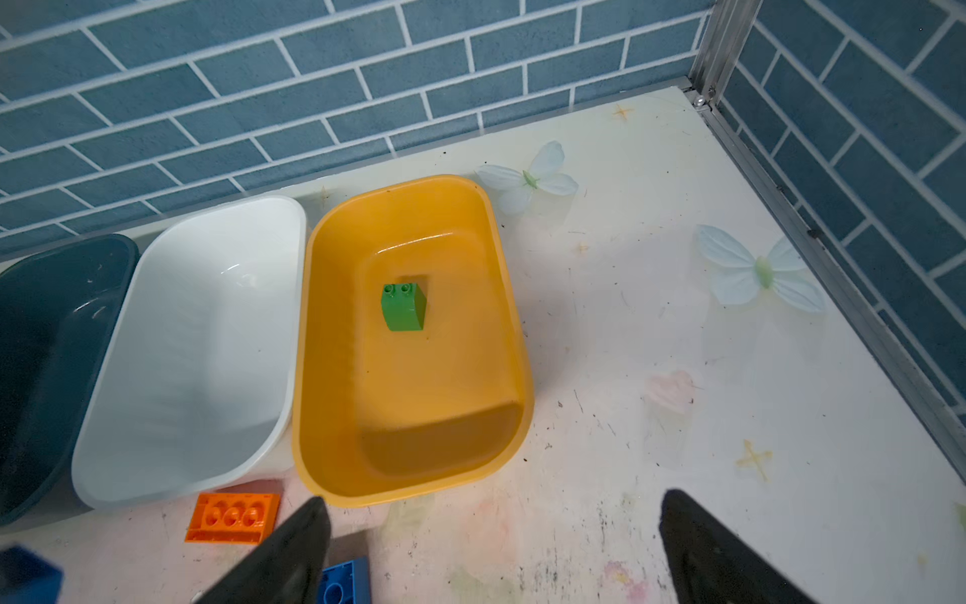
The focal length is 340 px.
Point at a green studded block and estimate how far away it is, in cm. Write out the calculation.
Pixel: (404, 298)
Edges: (404, 283), (404, 330)
Apparent size = 330 - 283 = 47 px
True size ≈ 4.2 cm
Distance = focal length × true size / apparent size = 340 × 4.2 / 47 = 30.4 cm
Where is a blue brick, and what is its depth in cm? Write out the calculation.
Pixel: (146, 95)
Edges: (97, 108), (200, 80)
Apparent size = √((200 - 97)² + (108 - 80)²) = 107 px
True size ≈ 11.5 cm
Distance = focal length × true size / apparent size = 340 × 11.5 / 107 = 36.5 cm
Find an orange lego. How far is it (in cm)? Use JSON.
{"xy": [233, 517], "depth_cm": 26.5}
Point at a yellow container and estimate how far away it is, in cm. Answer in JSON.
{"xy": [414, 405], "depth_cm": 29.2}
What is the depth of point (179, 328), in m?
0.333
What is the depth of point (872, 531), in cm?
22.1
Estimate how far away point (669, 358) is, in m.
0.286
